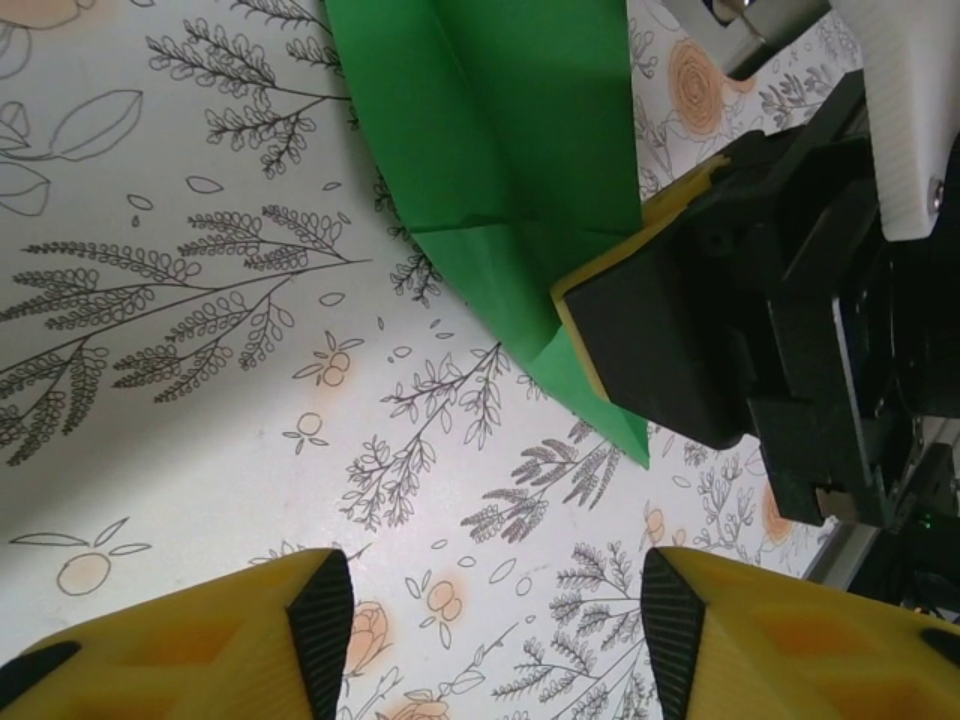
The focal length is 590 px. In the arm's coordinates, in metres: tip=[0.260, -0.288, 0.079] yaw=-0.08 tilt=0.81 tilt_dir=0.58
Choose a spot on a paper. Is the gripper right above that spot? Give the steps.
Paper: at (480, 150)
Going straight down, the gripper lands at: (329, 504)
Gap right in the image ≈ 0.040 m
Gap up in the image ≈ 0.092 m
Image right, in the arm's axes = (cos(yaw), sin(yaw)) = (cos(-0.08), sin(-0.08)) = (0.997, -0.080)
Image up, in the arm's axes = (-sin(yaw), cos(yaw)) = (0.080, 0.997)
Move = gap right · image right + gap up · image up = 0.040 · (0.997, -0.080) + 0.092 · (0.080, 0.997) = (0.047, 0.089) m
Target = tip + move = (0.260, -0.288) + (0.047, 0.089) = (0.307, -0.199) m
Length of the move = √(0.047² + 0.089²) = 0.101 m
Lined up (within 0.02 m)? 0.101 ≥ 0.02, so no
